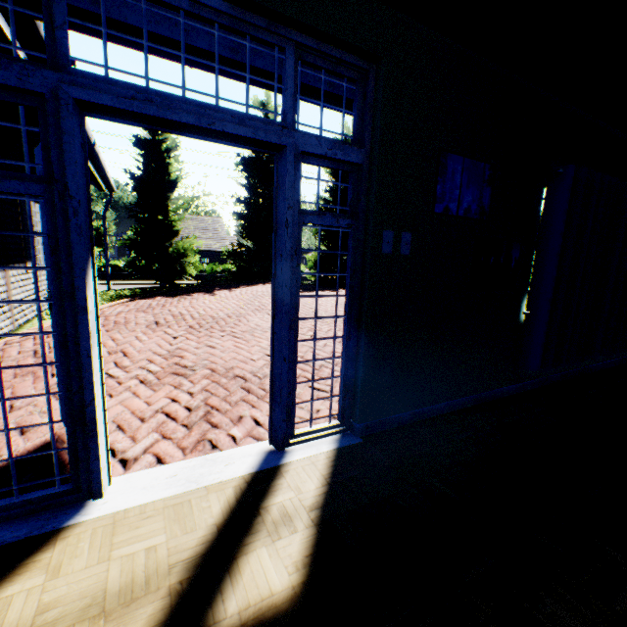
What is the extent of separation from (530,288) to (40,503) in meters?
4.57

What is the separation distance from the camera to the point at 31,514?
5.78ft

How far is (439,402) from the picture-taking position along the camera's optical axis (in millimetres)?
3146

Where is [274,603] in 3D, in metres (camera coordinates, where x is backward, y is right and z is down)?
(-1.37, -0.17, 1.27)

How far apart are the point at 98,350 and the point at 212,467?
1.10 meters

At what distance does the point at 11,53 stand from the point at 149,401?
11.6ft

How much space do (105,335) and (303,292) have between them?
726 cm

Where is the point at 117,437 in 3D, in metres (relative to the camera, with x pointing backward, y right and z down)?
(-2.71, -1.70, 1.07)

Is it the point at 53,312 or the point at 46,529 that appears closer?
the point at 46,529

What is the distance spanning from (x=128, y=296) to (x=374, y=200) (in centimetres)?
943

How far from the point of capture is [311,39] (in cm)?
203

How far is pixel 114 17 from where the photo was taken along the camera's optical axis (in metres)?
2.40

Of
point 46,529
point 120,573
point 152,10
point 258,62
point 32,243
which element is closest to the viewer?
point 120,573

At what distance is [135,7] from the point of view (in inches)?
96.7

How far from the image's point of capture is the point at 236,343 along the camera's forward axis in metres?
5.50

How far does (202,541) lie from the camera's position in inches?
65.1

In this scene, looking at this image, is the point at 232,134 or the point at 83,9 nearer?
the point at 232,134

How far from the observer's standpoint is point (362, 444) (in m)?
2.59

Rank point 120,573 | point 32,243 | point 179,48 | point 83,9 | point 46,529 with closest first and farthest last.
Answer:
1. point 120,573
2. point 46,529
3. point 83,9
4. point 179,48
5. point 32,243

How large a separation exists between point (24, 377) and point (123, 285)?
88.0 ft

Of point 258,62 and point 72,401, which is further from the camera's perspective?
point 258,62

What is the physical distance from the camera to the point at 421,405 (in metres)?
3.03

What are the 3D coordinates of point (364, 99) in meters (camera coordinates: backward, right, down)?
(-2.33, 0.38, -1.59)
